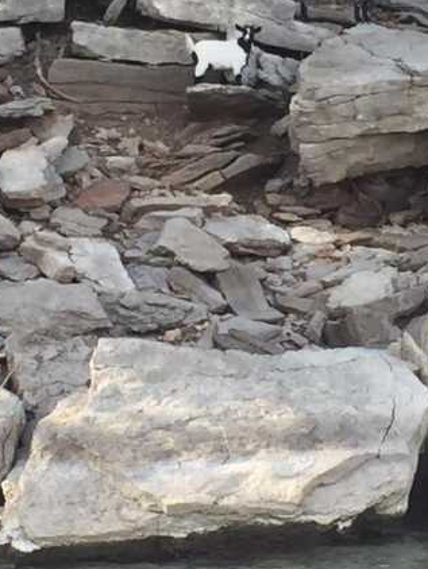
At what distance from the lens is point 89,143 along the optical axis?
19.4 metres

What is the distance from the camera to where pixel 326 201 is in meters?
18.6

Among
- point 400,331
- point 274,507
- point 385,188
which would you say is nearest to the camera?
point 274,507

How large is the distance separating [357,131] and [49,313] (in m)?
4.81

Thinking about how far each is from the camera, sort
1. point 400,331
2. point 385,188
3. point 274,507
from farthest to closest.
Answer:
point 385,188
point 400,331
point 274,507

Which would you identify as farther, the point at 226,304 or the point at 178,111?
the point at 178,111

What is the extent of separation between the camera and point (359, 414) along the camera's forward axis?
41.5 ft

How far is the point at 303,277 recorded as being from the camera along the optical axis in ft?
55.9

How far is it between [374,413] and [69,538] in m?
2.76

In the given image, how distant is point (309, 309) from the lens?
16.2 metres

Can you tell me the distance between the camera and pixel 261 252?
686 inches

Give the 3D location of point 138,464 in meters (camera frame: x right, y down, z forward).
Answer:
(-0.61, 1.45, 12.19)

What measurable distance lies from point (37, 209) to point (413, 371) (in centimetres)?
569

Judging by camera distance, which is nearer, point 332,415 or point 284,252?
point 332,415

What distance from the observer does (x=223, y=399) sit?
12615mm

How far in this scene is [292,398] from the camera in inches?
501

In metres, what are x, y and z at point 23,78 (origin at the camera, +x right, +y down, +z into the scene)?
(-2.59, -2.80, 20.38)

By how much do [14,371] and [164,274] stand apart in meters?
2.78

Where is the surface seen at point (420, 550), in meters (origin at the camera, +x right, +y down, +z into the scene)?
(1.67, 2.15, 12.21)

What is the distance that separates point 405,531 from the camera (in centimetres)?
1266

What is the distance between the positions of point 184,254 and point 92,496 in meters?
5.03

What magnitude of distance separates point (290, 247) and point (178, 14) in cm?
460
